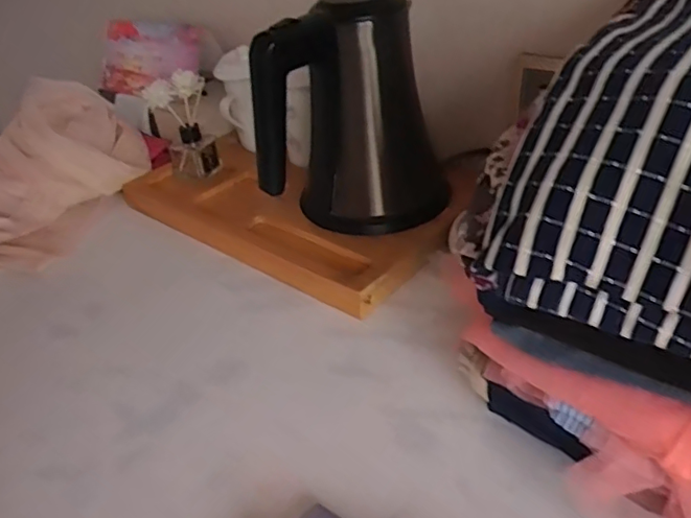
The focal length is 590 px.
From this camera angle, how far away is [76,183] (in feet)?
2.259

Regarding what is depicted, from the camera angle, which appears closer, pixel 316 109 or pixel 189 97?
pixel 316 109

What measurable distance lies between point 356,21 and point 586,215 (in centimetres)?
33.3

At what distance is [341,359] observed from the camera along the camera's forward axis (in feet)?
1.557

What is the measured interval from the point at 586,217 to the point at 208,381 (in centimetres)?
33.7

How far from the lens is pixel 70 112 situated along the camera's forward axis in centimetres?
73.7

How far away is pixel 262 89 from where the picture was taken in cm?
48.8

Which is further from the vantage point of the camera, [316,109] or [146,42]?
[146,42]

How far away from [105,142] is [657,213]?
61.8cm

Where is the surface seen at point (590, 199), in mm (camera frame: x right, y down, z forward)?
(92, -22, 228)

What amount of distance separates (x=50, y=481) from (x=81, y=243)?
14.02 inches

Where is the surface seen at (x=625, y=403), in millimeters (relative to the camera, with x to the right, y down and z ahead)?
(140, 72, 303)

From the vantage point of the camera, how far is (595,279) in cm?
23.0

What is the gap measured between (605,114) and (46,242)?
609 mm

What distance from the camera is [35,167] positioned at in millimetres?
676

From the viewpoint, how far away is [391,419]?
0.423 meters

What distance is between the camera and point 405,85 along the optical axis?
0.538 meters

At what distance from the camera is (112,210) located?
712 millimetres

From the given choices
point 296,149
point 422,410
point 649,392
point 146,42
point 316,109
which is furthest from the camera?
point 146,42

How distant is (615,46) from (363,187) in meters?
0.319

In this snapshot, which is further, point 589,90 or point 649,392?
point 649,392

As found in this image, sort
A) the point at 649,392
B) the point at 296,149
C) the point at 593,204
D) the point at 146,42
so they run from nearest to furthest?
the point at 593,204
the point at 649,392
the point at 296,149
the point at 146,42

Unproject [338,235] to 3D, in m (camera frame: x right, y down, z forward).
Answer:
(-0.007, -0.023, 0.575)
